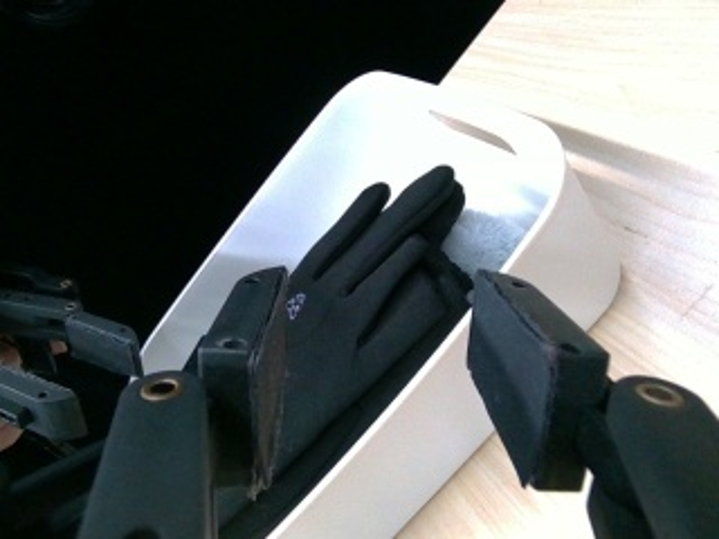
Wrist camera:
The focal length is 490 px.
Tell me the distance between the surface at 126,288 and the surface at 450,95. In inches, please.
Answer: about 35.0 inches
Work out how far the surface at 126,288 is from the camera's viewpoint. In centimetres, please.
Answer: about 95.8 centimetres
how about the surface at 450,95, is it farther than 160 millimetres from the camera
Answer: yes
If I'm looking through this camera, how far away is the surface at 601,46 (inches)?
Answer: about 12.7 inches
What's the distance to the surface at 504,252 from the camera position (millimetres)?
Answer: about 230 millimetres
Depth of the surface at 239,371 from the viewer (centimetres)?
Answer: about 6.8 centimetres
